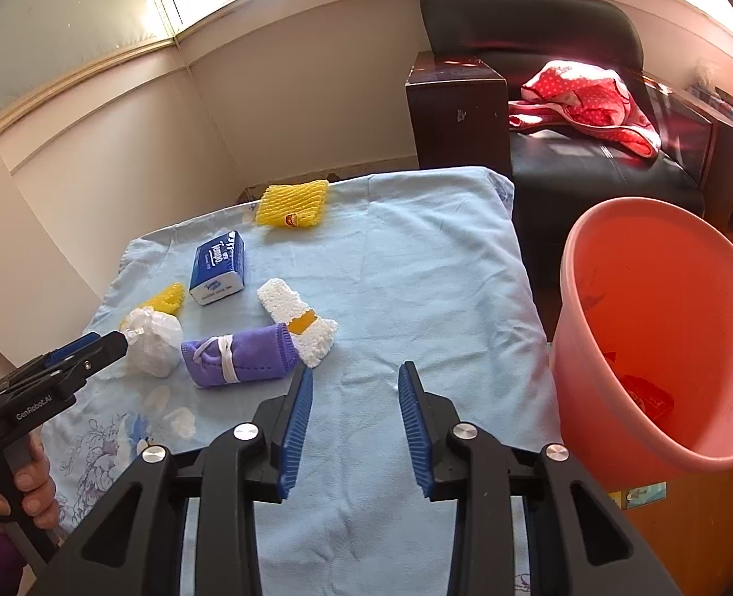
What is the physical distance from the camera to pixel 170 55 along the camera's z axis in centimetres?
81.4

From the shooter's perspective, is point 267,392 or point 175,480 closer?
point 175,480

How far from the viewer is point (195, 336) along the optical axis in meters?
0.262

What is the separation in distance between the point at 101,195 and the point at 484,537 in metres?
1.148

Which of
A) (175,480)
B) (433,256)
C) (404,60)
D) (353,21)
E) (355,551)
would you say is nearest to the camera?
(175,480)

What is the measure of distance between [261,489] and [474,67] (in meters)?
0.738

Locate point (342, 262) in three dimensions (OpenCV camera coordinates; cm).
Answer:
(-2.1, -3.2, 28.0)

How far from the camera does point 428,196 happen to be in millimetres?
306

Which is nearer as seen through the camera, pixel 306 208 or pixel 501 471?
pixel 501 471

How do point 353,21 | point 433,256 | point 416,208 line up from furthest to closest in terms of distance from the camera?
point 353,21, point 416,208, point 433,256

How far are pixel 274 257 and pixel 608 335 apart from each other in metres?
0.379

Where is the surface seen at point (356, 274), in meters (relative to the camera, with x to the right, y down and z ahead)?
(-0.008, -0.020, 0.265)

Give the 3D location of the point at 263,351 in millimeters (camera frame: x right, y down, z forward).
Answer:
(-69, 36, 203)

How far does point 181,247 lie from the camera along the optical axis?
38.0 centimetres

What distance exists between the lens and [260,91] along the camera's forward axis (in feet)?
3.494

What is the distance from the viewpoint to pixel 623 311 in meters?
0.255

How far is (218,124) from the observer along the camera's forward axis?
3.904ft

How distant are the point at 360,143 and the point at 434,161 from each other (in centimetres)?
83.8

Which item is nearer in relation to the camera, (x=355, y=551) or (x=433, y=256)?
(x=355, y=551)

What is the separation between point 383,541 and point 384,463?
46 mm

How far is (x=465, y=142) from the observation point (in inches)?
19.87

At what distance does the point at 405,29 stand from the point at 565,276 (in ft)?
3.827

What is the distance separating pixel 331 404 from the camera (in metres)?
0.191
